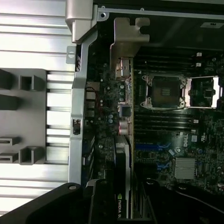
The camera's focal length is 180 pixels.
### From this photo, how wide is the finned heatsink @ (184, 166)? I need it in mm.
46

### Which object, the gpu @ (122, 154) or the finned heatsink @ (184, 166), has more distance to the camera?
finned heatsink

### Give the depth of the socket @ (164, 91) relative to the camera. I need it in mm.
383

